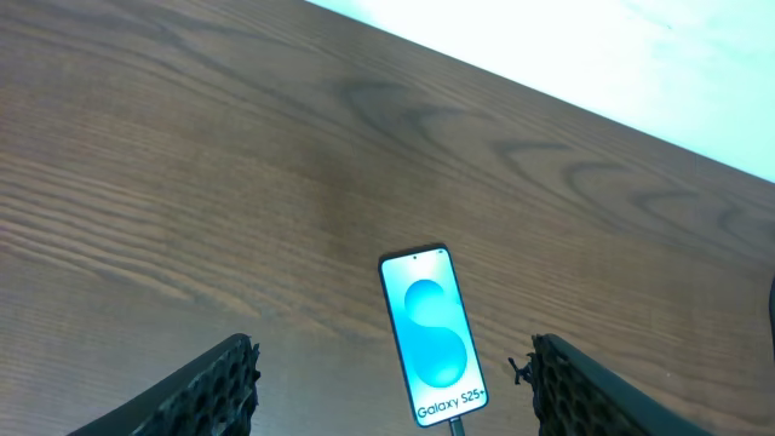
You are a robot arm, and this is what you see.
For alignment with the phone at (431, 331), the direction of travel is right.
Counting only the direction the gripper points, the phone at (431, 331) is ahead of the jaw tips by 219 mm.
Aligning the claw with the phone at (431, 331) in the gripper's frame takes 40 mm to the right and 190 mm down.
